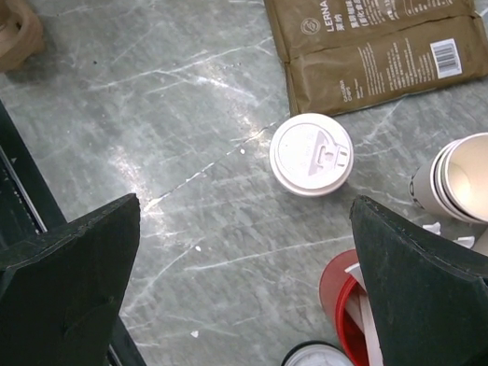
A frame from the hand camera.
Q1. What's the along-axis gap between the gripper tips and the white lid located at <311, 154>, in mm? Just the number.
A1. 166

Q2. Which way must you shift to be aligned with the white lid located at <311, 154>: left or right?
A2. right

